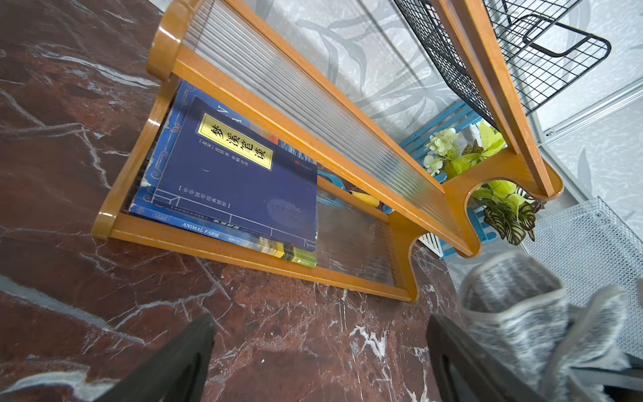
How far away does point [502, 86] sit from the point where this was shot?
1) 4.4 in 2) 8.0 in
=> 2
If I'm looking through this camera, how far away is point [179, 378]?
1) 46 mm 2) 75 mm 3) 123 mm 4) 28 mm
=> 2
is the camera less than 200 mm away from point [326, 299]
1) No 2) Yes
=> 1
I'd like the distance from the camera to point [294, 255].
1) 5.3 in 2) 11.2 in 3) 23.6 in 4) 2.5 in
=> 2
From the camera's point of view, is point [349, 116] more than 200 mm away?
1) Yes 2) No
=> 1
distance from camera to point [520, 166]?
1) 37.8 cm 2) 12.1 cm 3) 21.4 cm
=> 1
